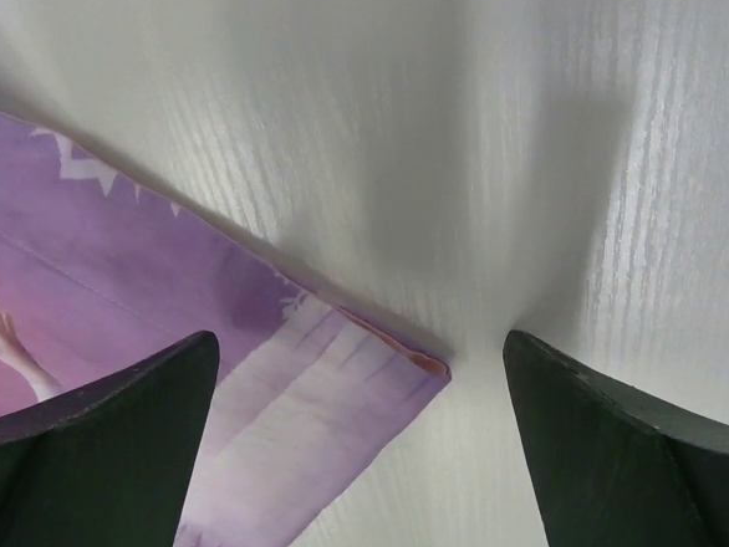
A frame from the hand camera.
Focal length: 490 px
[INFO] Euclidean the surface at (498, 318)–the surface at (25, 1): 15.6cm
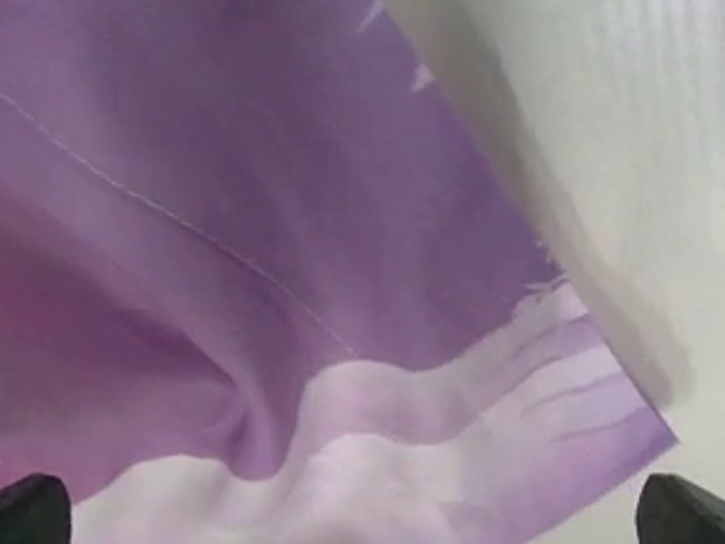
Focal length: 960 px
[INFO] Euclidean the surface at (300, 47)–the surface at (277, 344): 5.9cm
